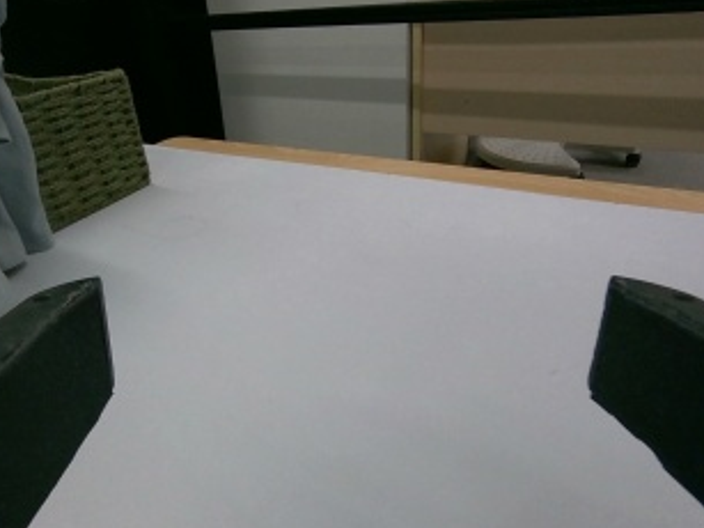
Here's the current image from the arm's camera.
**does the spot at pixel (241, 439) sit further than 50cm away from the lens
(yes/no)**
No.

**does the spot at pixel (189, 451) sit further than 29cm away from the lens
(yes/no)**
No.

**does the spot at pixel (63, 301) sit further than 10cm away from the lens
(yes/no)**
No.

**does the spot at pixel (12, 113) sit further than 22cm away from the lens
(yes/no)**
Yes.

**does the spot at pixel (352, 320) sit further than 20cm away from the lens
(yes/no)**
Yes.

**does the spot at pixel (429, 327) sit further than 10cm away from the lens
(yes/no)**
Yes.

